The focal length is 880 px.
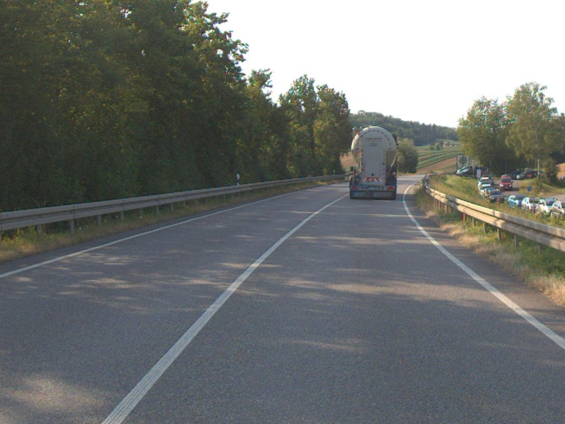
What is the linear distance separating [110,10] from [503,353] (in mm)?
29230

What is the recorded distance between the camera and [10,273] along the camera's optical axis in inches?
532

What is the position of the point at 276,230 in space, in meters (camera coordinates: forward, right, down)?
(23.67, -0.16, 0.46)

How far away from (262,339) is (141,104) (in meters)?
29.6

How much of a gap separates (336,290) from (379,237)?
9.25 metres

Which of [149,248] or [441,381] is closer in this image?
[441,381]

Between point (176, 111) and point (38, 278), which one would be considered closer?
point (38, 278)

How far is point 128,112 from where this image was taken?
118 ft

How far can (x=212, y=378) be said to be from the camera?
670cm

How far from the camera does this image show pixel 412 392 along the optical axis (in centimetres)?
630

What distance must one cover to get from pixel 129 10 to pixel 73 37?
493cm

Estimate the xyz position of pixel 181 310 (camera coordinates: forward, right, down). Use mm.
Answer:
(10036, -1126, 1055)

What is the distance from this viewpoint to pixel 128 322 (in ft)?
29.9

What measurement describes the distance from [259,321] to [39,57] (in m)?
16.8

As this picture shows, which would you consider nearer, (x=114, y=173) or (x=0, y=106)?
(x=0, y=106)

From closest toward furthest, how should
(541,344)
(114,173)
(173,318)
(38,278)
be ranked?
(541,344) → (173,318) → (38,278) → (114,173)

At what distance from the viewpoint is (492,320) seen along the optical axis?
367 inches

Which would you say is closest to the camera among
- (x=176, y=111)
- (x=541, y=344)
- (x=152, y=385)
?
(x=152, y=385)

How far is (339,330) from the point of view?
8.68 m

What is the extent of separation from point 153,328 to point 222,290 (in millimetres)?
2966

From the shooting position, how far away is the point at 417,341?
8.16 meters

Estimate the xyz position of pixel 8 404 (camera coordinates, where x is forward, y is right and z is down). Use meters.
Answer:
(6.07, -1.82, 1.22)

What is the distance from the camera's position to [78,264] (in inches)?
582
